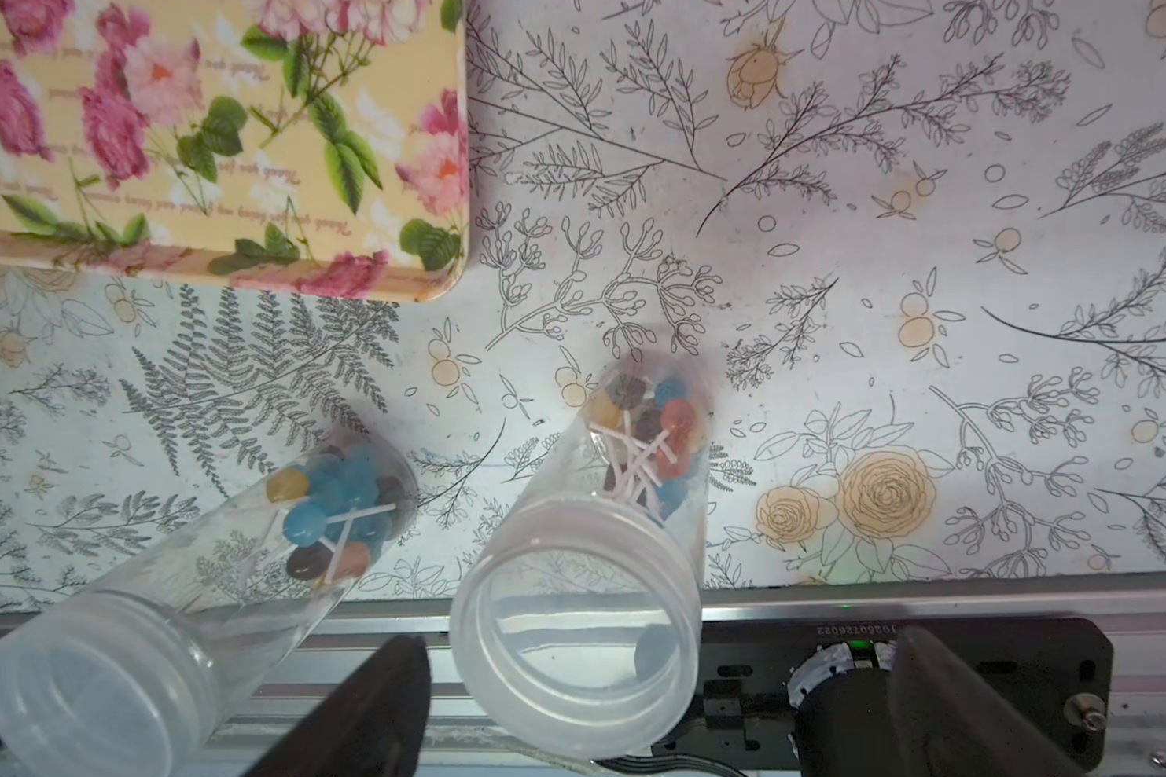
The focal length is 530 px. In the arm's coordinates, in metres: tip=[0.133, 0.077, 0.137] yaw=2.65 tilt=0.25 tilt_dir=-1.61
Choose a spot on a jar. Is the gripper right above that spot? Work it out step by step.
Jar: pixel (604, 550)
Going straight down, the gripper lands at: (671, 583)
Gap right in the image ≈ -0.015 m
Gap up in the image ≈ 0.005 m
Image right, in the arm's axes = (cos(yaw), sin(yaw)) = (cos(2.65), sin(2.65)) = (-0.882, 0.472)
Image up, in the arm's axes = (-sin(yaw), cos(yaw)) = (-0.472, -0.882)
Move = gap right × image right + gap up × image up = -0.015 × (-0.882, 0.472) + 0.005 × (-0.472, -0.882) = (0.011, -0.011) m
Target = tip + move = (0.133, 0.077) + (0.011, -0.011) = (0.144, 0.066) m
Distance to move = √(0.011² + (-0.011)²) = 0.016 m
Lined up (within 0.02 m)? 0.016 < 0.02, so yes
